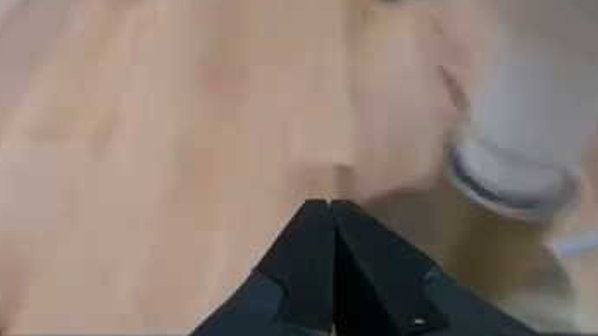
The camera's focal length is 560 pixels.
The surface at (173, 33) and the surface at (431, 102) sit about 16.7 centimetres from each other.
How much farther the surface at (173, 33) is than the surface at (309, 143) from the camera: 6.2 centimetres.
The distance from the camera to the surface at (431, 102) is 32.3 centimetres.
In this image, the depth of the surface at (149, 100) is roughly 30.4 centimetres.
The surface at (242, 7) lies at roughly 38.1 centimetres from the camera.
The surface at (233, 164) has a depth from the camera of 27.5 centimetres.
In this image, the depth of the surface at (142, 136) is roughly 28.3 centimetres.
